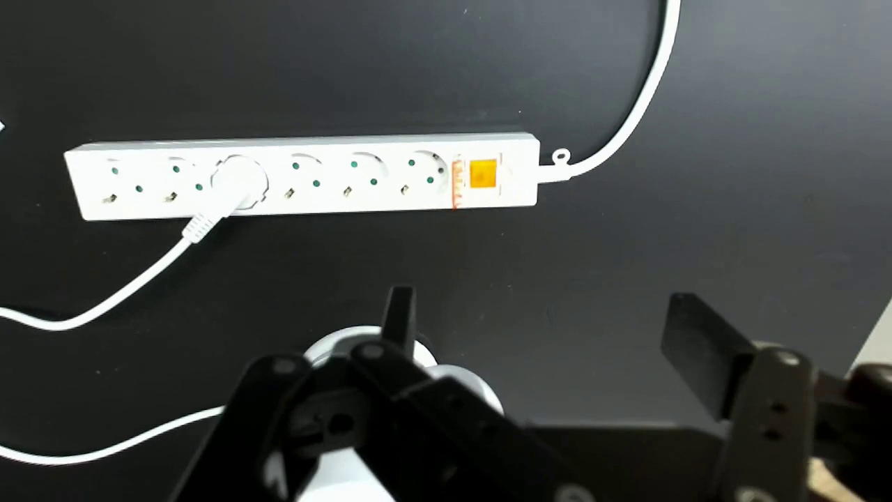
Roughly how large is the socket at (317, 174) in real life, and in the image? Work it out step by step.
Real size: about 32.5 cm
Opposite edges: (72, 182), (538, 167)
Size in the image = sqrt((538 - 72)^2 + (182 - 167)^2) = 466 px
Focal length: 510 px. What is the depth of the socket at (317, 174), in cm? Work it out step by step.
Depth = focal length * real size / size in the image = 510 * 32.5 / 466 = 35.6 cm
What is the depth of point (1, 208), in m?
0.38
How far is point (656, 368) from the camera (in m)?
0.49
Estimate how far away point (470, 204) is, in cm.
38.1
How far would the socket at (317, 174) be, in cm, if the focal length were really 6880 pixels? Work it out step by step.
Depth = focal length * real size / size in the image = 6880 * 32.5 / 466 = 479.8 cm
